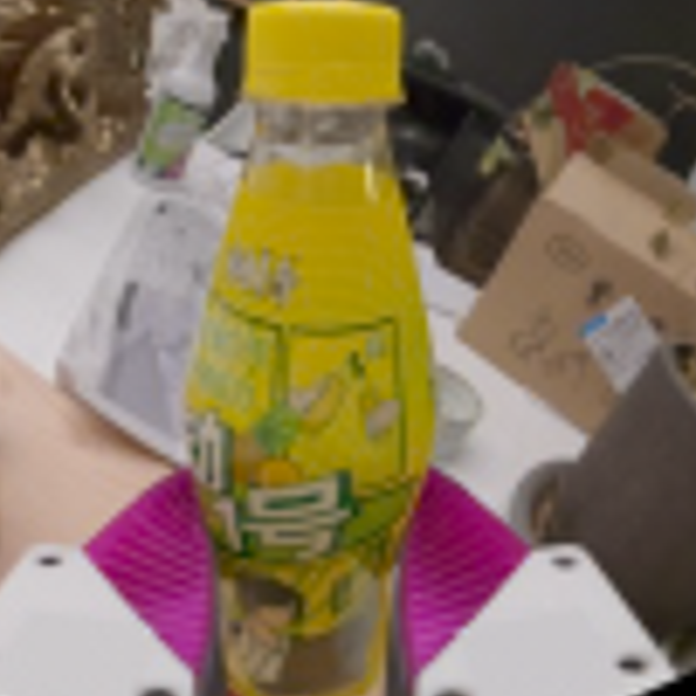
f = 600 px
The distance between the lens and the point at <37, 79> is 48.8 centimetres.
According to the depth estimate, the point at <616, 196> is 67.2 centimetres from the camera.
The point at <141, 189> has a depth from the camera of 69.3 centimetres.
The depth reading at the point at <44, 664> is 7.2 centimetres.
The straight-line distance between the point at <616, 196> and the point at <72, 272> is 61.6 centimetres.
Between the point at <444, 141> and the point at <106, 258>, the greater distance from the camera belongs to the point at <444, 141>.
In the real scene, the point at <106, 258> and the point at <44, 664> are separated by 51.9 centimetres, point to point.
